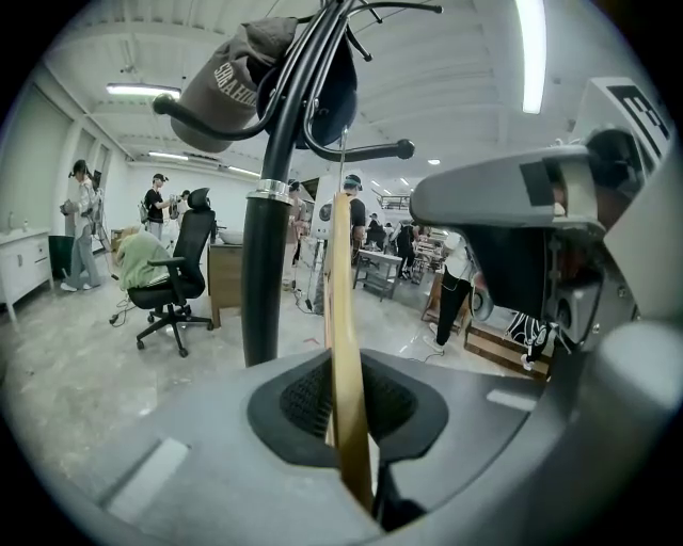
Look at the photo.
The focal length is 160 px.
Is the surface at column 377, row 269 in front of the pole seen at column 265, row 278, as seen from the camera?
no
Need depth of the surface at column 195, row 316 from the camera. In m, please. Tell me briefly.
I'd estimate 1.135 meters.
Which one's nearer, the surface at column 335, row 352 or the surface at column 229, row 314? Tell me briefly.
the surface at column 335, row 352
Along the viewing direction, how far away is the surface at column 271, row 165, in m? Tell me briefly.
Estimated at 0.149 meters.
